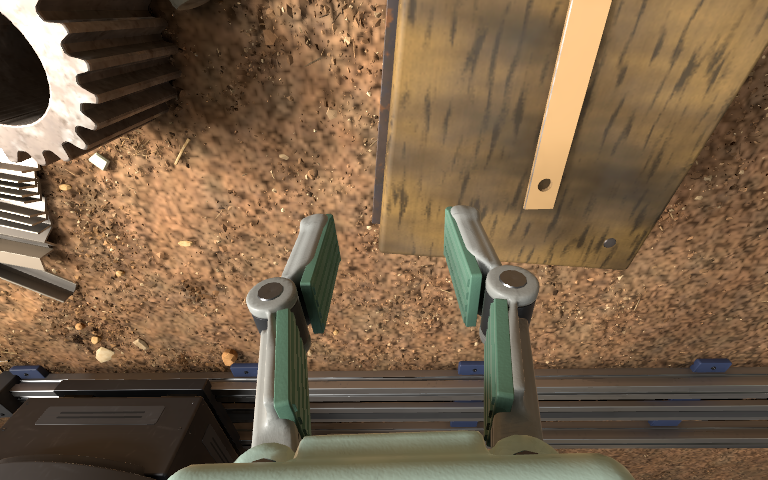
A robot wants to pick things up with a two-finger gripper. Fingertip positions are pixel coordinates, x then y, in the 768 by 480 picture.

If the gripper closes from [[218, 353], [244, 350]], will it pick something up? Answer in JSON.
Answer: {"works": true}

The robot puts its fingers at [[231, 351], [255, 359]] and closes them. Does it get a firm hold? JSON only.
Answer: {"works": false, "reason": "finger_hits_object"}

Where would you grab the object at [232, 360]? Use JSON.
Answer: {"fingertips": [[219, 349], [243, 356]]}

